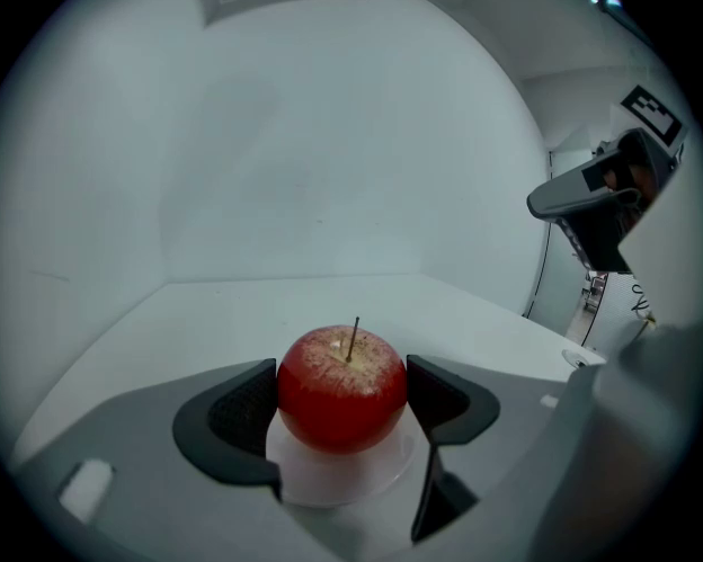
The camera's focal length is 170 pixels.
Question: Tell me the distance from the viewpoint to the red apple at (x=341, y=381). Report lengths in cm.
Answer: The camera is 6.2 cm from the red apple at (x=341, y=381).

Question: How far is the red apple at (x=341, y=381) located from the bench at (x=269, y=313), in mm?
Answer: Approximately 228 mm.

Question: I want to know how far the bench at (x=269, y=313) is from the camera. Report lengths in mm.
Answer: Somewhere near 251 mm.

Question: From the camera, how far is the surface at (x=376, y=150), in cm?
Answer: Looks like 41.8 cm.

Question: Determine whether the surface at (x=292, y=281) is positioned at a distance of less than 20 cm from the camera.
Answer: nope

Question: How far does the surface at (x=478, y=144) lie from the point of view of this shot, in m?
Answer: About 0.564 m from the camera.

